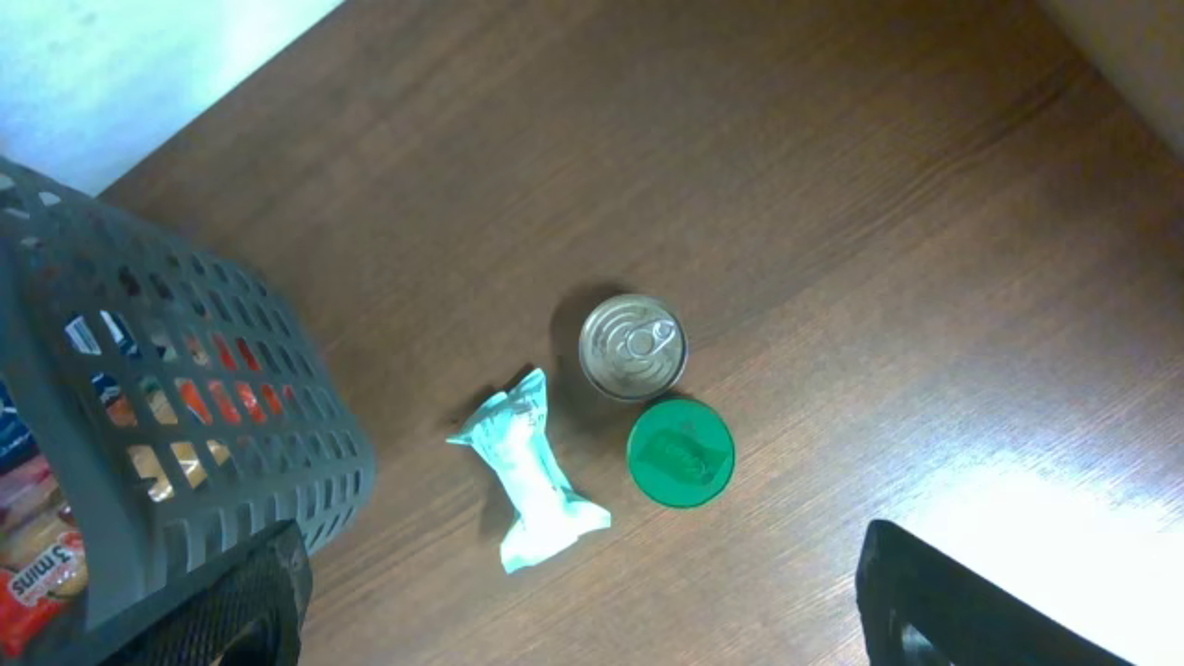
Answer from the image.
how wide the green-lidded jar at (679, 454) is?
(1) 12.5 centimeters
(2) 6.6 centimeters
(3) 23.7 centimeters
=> 2
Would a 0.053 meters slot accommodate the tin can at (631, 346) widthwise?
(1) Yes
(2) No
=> 2
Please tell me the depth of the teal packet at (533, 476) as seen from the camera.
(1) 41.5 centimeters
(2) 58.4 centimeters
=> 1
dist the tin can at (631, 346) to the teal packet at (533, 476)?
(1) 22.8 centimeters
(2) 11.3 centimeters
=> 2
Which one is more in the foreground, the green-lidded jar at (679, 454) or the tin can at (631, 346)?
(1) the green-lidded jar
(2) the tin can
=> 1
